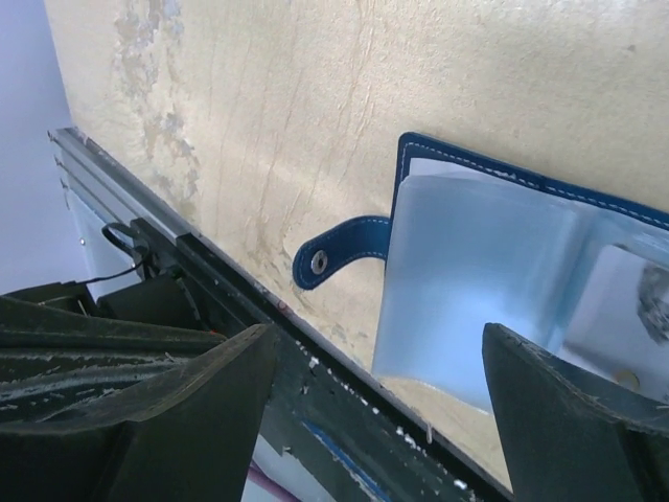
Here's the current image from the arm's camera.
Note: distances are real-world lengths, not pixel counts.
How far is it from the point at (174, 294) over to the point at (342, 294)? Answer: My estimate is 0.166 m.
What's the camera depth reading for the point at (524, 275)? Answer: It's 0.146 m away.
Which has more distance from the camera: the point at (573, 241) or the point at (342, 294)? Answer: Probably the point at (342, 294).
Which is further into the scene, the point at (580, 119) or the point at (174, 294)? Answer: That would be the point at (174, 294).
